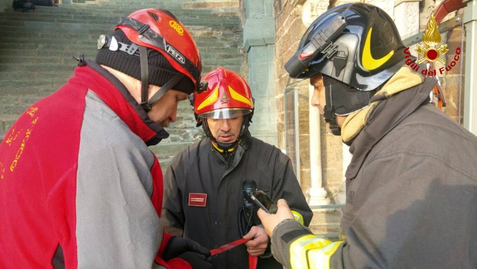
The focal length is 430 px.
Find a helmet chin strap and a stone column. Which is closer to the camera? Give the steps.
Helmet chin strap: pixel (146, 82), depth: about 99.6 cm
Stone column: pixel (315, 156), depth: about 282.7 cm
Depths: 99.6 < 282.7
Closer to the camera: helmet chin strap
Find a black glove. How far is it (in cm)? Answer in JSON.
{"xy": [182, 248], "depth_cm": 121.9}
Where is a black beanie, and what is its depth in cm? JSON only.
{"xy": [134, 64], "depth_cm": 99.3}
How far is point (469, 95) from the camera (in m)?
1.234
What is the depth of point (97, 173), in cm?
80.3
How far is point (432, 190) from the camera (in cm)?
80.4
